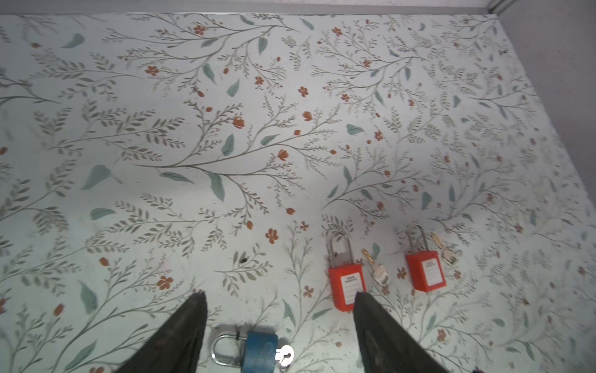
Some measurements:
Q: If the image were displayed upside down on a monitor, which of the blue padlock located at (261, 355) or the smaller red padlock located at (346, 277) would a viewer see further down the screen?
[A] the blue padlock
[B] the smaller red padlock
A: B
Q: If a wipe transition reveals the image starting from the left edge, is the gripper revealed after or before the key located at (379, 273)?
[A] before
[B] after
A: A
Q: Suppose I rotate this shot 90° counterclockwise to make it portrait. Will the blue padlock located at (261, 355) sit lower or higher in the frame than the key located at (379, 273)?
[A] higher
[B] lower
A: B
